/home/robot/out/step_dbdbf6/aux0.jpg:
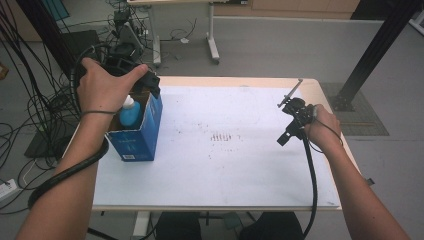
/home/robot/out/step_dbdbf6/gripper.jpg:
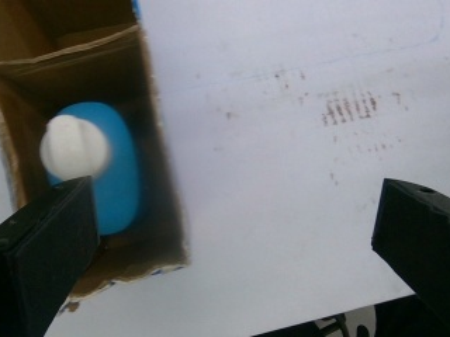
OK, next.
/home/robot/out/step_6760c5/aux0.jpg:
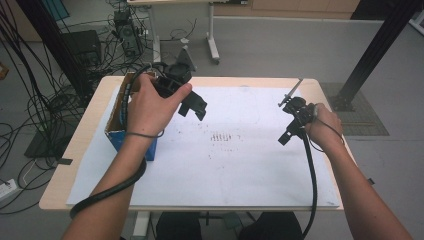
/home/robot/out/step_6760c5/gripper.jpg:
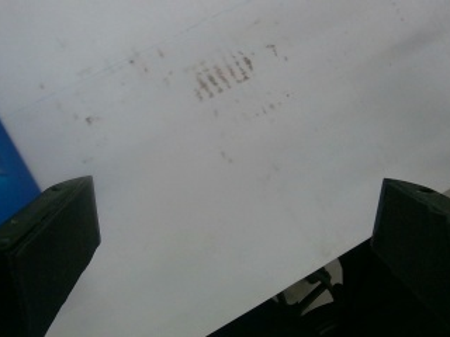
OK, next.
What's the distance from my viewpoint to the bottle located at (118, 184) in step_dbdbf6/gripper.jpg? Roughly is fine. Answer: 0.17 metres
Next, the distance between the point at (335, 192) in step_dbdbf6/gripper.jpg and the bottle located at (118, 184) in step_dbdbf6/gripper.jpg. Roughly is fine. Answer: 0.28 metres
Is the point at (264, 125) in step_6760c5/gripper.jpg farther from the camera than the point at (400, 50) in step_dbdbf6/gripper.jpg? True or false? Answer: False
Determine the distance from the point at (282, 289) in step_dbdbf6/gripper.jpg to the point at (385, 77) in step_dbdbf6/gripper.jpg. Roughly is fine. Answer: 0.29 metres
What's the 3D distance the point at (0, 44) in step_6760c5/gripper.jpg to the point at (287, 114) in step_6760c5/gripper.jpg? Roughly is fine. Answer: 0.31 metres
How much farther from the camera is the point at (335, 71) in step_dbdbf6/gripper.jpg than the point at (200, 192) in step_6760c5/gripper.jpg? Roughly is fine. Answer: 0.06 metres
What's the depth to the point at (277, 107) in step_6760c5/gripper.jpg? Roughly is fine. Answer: 0.34 metres
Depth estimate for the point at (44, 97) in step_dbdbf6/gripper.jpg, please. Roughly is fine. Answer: 0.24 metres
